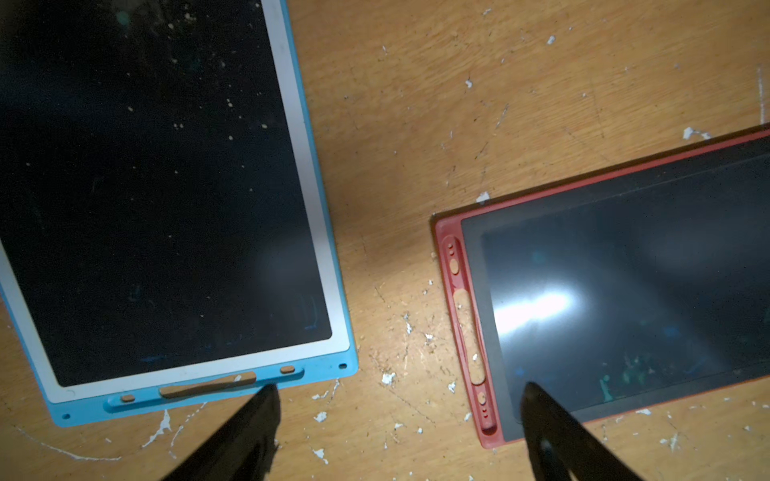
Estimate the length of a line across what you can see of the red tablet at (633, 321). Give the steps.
Real size ≈ 14.4 cm
Edge pixels: (595, 173), (655, 403)
Apparent size = √((655 − 595)² + (403 − 173)²) = 238 px
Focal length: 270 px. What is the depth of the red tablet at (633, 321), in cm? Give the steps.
Distance from the camera = focal length × real size ÷ apparent size = 270 × 14.4 ÷ 238 = 16.3 cm
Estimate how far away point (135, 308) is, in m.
0.151
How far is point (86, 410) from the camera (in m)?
0.161
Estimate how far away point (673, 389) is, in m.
0.168
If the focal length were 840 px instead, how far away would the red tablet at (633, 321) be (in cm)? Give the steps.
Distance from the camera = focal length × real size ÷ apparent size = 840 × 14.4 ÷ 238 = 50.8 cm
